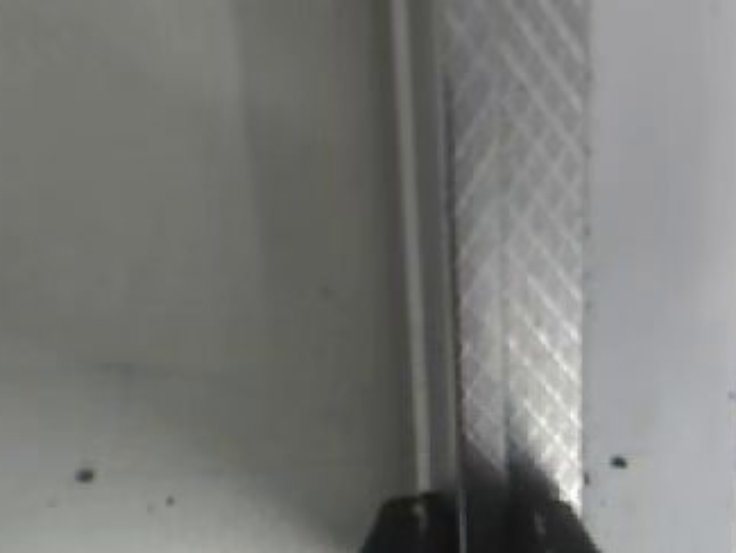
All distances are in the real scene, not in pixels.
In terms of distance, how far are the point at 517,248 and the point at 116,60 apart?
3.9cm

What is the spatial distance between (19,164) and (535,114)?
0.045 meters

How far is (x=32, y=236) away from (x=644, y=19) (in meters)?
0.059

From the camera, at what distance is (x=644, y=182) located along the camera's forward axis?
0.110 m

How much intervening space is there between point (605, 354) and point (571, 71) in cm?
3.1

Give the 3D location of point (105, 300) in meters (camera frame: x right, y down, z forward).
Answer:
(-0.024, 0.002, 0.103)

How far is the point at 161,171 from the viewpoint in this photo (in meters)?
0.100

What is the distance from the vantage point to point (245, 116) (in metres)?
0.100

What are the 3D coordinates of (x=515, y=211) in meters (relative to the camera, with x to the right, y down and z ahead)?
(0.013, -0.006, 0.101)

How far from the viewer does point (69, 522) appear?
0.358ft

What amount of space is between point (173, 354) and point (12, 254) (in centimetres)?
1.7

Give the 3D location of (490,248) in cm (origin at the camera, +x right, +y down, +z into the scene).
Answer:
(1.1, -0.3, 10.2)

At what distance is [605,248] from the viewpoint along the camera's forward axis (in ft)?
0.363

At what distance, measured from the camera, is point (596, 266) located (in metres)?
0.111

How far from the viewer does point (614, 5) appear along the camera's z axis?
0.104 meters

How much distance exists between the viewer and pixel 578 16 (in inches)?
3.83

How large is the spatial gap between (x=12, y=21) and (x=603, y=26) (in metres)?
0.052

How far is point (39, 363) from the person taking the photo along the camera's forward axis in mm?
103
